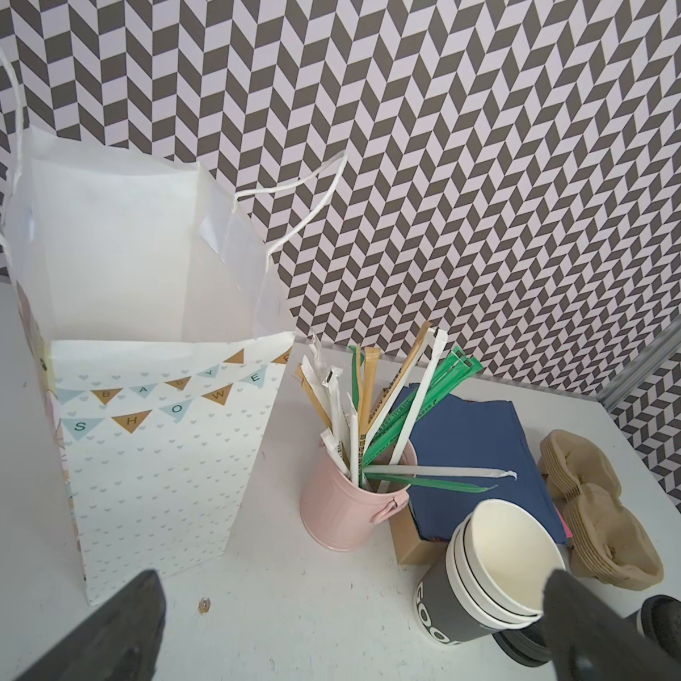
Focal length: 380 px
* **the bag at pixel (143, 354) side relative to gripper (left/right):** left
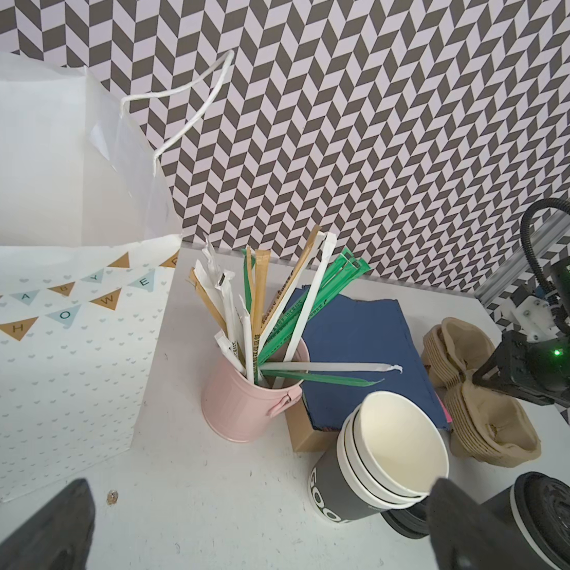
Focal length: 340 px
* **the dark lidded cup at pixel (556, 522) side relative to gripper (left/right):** right
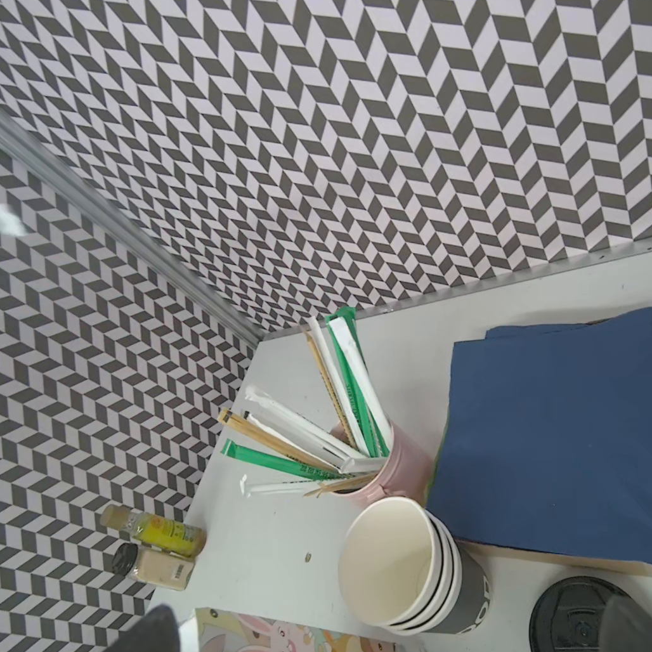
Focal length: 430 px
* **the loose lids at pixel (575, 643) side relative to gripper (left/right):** right
